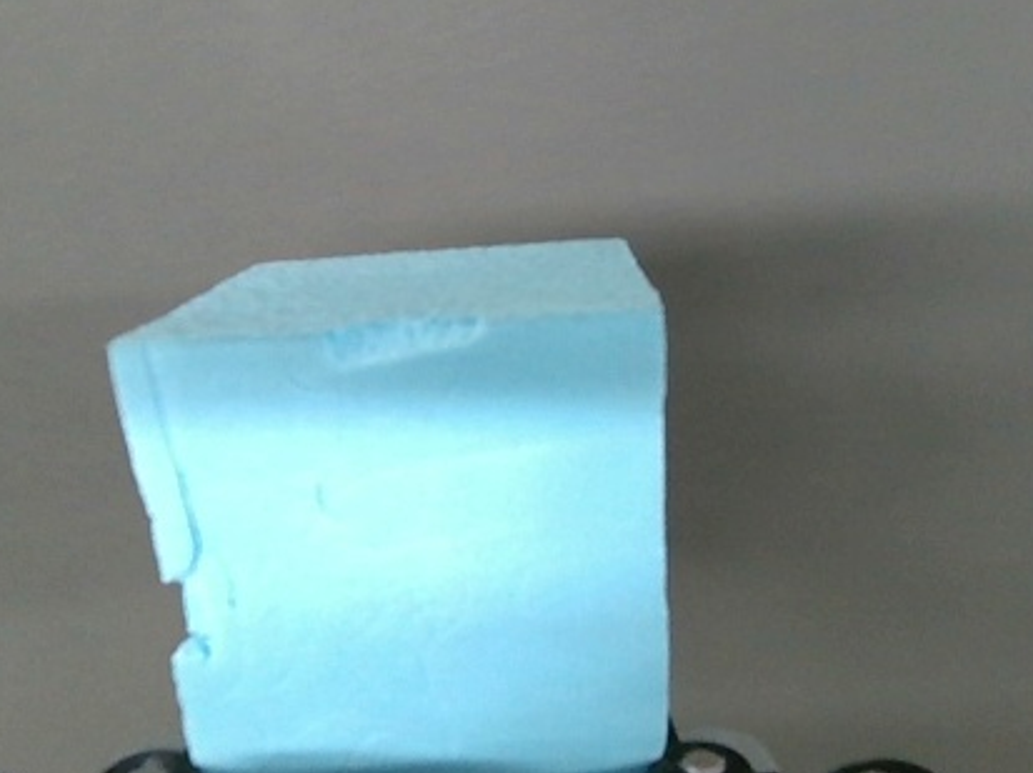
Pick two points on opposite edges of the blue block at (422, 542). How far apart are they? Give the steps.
True size ≈ 5.1 cm
Endpoints: (158, 557), (663, 530)
Size in pixels = √((663 - 158)² + (557 - 530)²) = 506 px
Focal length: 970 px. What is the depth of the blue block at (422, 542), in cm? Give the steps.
Distance = focal length · true size / size in pixels = 970 · 5.1 / 506 = 9.8 cm
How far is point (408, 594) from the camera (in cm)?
9.9
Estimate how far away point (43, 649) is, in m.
0.329
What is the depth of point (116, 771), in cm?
11.6
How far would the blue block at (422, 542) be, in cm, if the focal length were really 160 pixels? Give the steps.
Distance = focal length · true size / size in pixels = 160 · 5.1 / 506 = 1.6 cm
